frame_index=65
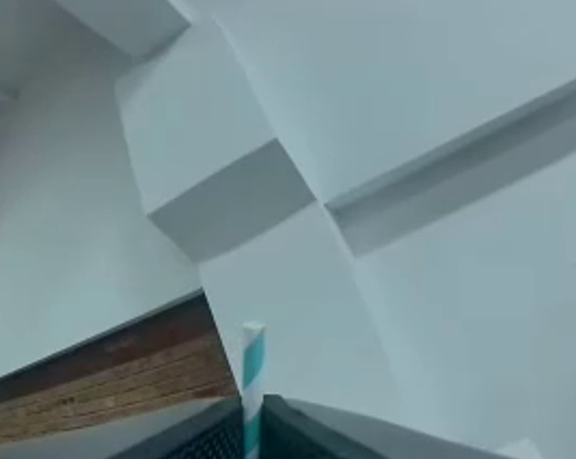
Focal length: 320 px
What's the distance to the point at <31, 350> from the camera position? approximately 117.2 centimeters
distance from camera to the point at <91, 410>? approximately 115.5 centimeters
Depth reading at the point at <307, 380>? approximately 70.4 centimeters
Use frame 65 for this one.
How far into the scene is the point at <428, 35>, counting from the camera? approximately 76.4 centimeters
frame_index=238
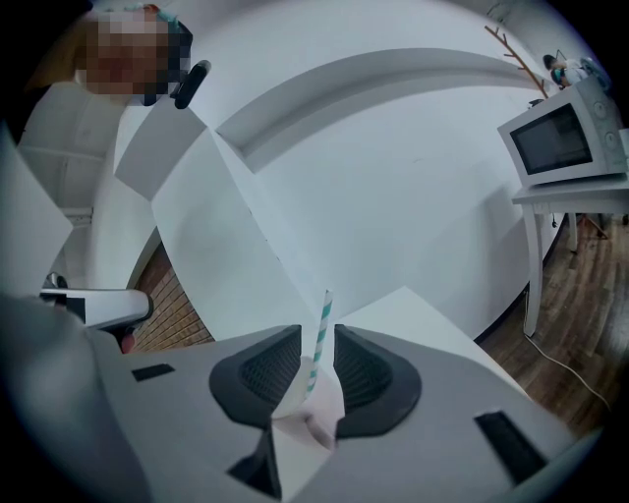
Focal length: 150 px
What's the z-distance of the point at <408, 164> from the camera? approximately 48.2 centimeters
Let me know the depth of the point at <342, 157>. approximately 51.4 centimeters
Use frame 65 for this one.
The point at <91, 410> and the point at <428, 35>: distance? approximately 182.1 centimeters
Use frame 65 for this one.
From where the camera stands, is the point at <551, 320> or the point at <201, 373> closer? the point at <551, 320>
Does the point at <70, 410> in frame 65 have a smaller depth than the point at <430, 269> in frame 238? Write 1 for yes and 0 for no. 0
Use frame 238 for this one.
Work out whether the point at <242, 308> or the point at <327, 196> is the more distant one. the point at <327, 196>
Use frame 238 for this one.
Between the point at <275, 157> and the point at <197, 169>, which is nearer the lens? the point at <197, 169>
